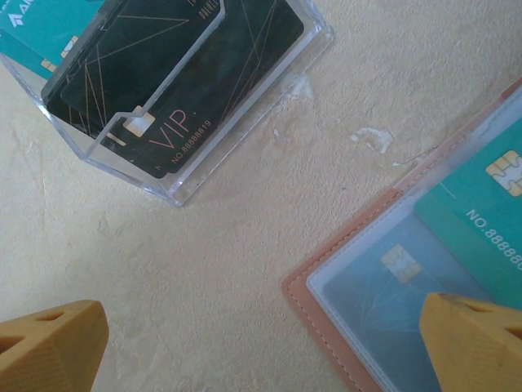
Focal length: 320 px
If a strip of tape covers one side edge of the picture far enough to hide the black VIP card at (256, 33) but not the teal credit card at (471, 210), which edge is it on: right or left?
left
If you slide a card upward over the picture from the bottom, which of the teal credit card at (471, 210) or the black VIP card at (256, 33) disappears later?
the black VIP card
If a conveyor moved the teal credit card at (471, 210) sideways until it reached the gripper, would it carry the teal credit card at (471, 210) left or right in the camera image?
left
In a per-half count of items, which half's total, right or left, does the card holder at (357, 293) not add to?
left
